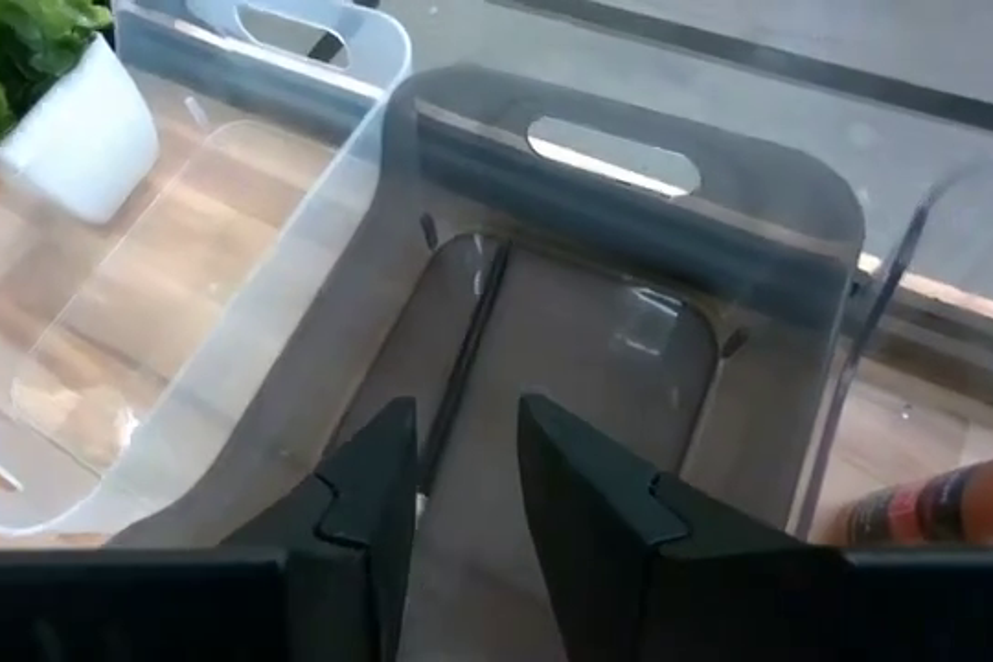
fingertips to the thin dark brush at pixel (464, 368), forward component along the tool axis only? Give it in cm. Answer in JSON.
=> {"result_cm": 12}
